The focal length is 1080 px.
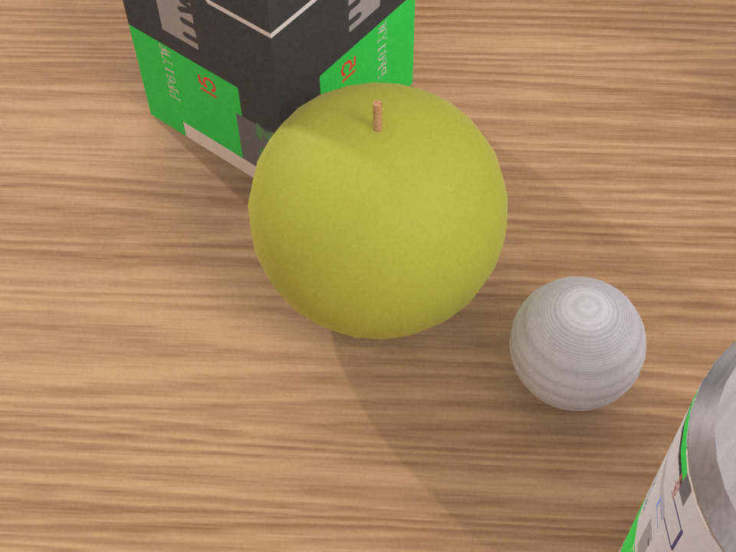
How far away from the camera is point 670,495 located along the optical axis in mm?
216

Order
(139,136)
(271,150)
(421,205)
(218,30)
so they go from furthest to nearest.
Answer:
1. (139,136)
2. (218,30)
3. (271,150)
4. (421,205)

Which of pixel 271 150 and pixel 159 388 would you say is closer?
pixel 271 150

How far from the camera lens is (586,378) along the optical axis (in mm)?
301

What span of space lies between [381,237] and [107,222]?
12.5 cm

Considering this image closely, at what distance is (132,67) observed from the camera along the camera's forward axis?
418 millimetres

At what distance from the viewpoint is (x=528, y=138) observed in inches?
15.51

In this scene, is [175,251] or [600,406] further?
[175,251]

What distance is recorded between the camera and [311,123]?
0.306 m

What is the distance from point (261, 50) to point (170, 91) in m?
0.067

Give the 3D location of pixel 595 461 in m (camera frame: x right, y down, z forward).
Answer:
(0.067, 0.055, 0.319)

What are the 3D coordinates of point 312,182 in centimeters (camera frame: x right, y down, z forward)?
(-1.5, -2.6, 29.5)

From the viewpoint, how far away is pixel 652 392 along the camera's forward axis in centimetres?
33.2

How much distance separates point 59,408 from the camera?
0.331m

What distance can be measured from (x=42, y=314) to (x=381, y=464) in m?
0.123

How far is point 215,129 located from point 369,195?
10.6cm

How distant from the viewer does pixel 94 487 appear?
0.316 metres
